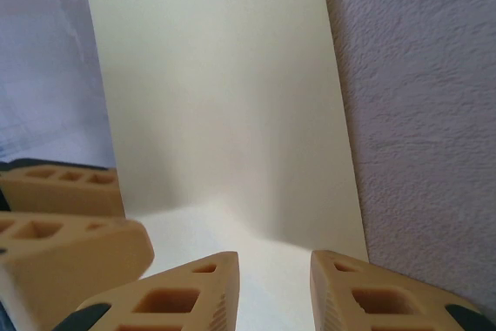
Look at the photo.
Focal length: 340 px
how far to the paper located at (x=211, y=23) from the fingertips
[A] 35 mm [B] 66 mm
[B] 66 mm
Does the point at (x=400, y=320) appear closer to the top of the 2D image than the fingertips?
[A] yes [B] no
[B] no
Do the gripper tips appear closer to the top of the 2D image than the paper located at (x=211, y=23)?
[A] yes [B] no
[B] no
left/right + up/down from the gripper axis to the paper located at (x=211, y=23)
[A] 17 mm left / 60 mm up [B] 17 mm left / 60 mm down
[A] 17 mm left / 60 mm up
